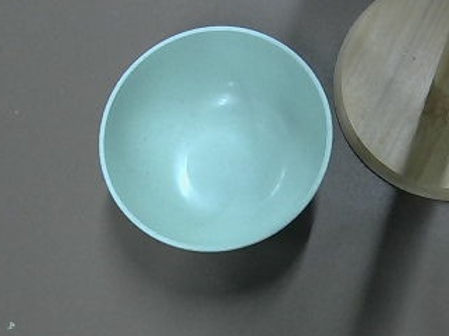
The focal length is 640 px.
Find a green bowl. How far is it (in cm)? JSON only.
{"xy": [215, 133], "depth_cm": 41.2}
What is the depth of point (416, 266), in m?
0.391
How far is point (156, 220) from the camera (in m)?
0.373
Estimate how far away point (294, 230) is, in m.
0.405
